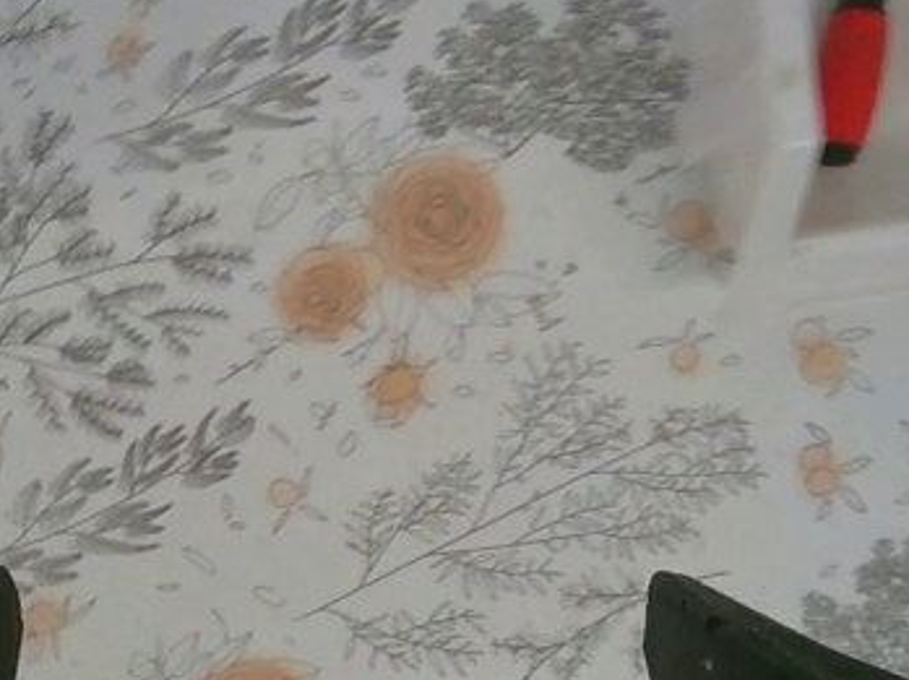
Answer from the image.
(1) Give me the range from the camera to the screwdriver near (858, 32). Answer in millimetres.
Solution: Roughly 291mm from the viewpoint.
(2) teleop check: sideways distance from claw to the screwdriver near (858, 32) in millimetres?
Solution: Roughly 152mm to the right for the screwdriver near (858, 32).
